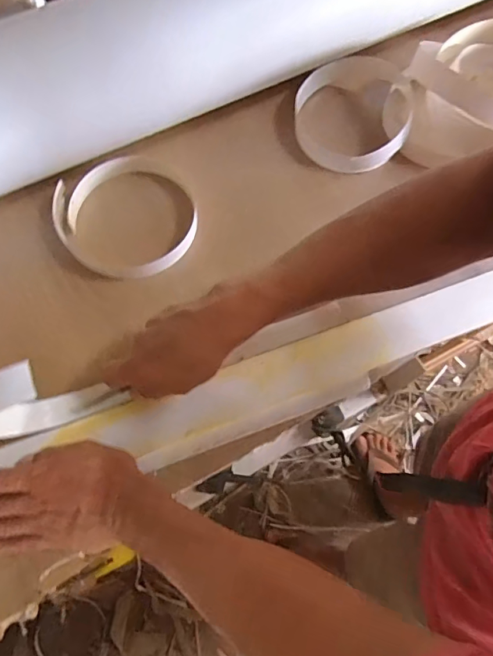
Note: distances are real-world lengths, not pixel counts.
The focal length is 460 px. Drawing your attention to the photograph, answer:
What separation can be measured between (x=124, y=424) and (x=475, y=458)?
13.61 inches

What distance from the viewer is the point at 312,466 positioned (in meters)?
1.176

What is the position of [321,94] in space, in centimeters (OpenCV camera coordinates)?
(8.5, -26.7, 52.0)

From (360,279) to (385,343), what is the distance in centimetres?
14.5

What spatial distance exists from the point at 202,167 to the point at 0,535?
0.398m

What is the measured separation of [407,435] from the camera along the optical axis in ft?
3.982

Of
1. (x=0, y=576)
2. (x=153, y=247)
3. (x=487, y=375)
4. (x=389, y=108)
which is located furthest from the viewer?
(x=487, y=375)

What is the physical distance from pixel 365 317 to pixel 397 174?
184mm

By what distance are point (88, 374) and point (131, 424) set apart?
68mm

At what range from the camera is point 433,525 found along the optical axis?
1.729 feet

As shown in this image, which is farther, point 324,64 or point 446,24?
point 446,24

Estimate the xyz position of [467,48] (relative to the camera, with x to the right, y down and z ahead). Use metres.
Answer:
(0.250, -0.318, 0.517)

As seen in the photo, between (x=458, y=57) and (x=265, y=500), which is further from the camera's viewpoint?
(x=265, y=500)

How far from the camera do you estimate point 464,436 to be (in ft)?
1.755

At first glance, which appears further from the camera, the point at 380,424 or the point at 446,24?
the point at 380,424

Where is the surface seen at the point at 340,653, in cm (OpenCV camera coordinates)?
(4.8, 16.5, 23.1)

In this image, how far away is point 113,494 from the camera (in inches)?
14.04

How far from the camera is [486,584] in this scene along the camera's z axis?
433 millimetres

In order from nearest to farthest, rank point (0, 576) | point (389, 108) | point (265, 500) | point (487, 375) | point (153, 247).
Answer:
point (0, 576), point (153, 247), point (389, 108), point (265, 500), point (487, 375)

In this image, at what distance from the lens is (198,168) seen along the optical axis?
0.497m

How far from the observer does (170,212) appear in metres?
0.484

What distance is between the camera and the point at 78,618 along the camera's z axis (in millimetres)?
1043
